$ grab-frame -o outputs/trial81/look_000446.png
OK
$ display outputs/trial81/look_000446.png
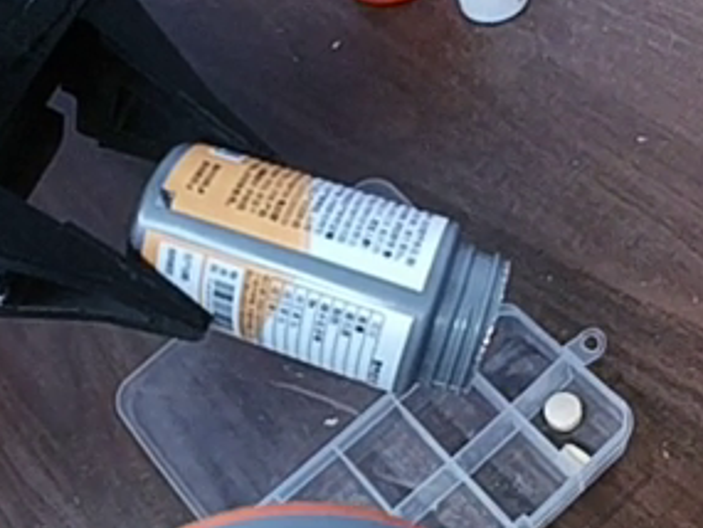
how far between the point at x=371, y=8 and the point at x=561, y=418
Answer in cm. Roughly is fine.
In the real scene, the point at x=371, y=8 and the point at x=561, y=418 are separated by 24 centimeters, point to point.
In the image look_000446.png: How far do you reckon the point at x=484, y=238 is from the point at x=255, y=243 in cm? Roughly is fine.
Taking depth into account, the point at x=484, y=238 and the point at x=255, y=243 are 12 centimeters apart.
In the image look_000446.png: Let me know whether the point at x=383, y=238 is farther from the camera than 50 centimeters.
no
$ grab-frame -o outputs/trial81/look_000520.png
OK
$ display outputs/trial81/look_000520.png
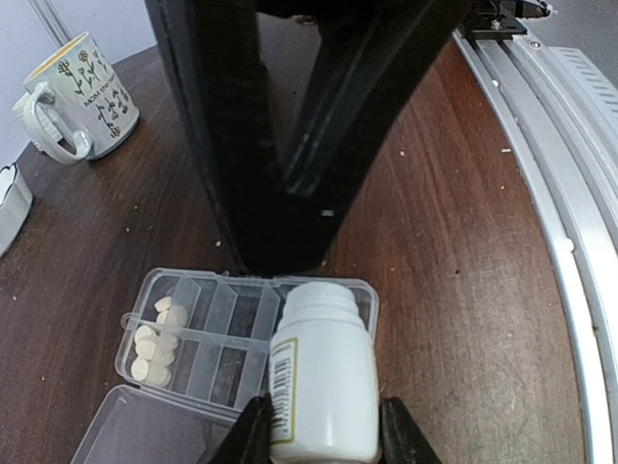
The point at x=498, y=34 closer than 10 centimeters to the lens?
no
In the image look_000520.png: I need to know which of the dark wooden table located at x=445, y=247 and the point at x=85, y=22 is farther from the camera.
Between the point at x=85, y=22 and the dark wooden table located at x=445, y=247, the one that lies farther from the camera is the point at x=85, y=22.
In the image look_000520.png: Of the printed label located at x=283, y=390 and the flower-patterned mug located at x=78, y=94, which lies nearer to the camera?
Looking at the printed label located at x=283, y=390 and the flower-patterned mug located at x=78, y=94, the camera sits closer to the printed label.
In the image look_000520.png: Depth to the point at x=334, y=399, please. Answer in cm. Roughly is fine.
The z-distance from the camera to the point at x=334, y=399 is 8 centimeters.
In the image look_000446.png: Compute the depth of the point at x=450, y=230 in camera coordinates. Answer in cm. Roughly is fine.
From where the picture was taken, the point at x=450, y=230 is about 22 centimeters away.
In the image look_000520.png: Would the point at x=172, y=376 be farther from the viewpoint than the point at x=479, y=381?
yes
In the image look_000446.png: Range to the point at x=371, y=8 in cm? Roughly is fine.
The camera sees the point at x=371, y=8 at a depth of 41 centimeters.
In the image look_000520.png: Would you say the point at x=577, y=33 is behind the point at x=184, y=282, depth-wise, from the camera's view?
yes
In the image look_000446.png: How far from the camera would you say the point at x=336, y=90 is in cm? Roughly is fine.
The camera sees the point at x=336, y=90 at a depth of 38 centimeters.
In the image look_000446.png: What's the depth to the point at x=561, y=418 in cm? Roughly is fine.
In camera coordinates, the point at x=561, y=418 has a depth of 26 centimeters.
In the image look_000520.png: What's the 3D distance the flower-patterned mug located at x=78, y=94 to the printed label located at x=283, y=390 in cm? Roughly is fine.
A string stretched from the flower-patterned mug located at x=78, y=94 to the printed label located at x=283, y=390 would measure 33 centimeters.
